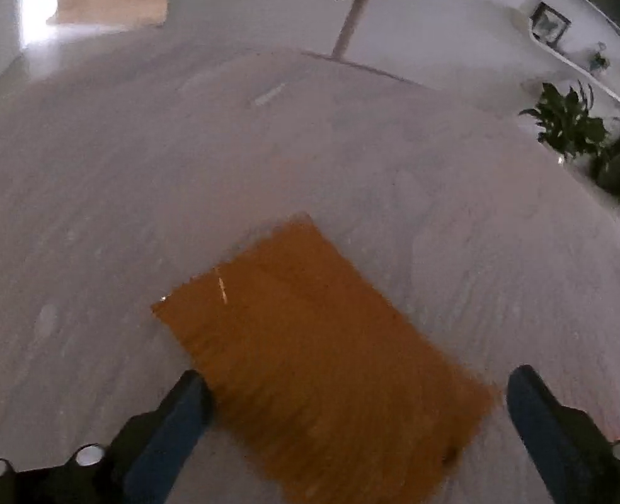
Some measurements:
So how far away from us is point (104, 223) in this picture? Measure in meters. 0.151 metres
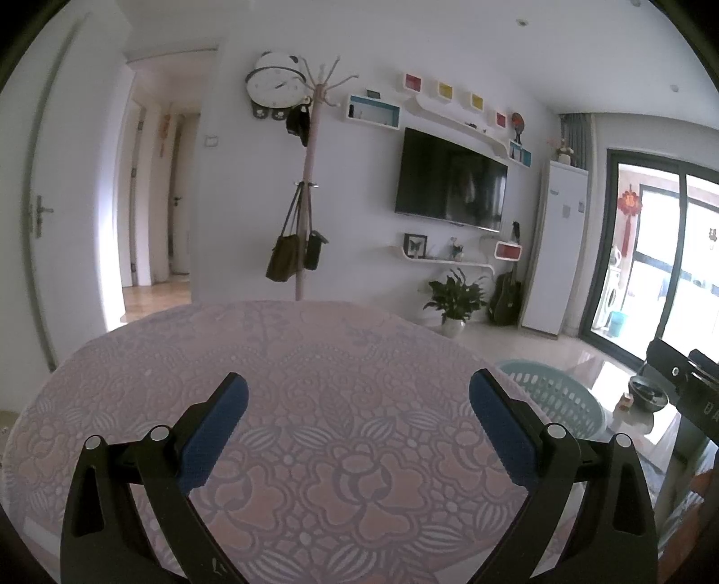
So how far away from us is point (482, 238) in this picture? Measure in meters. 2.168 metres
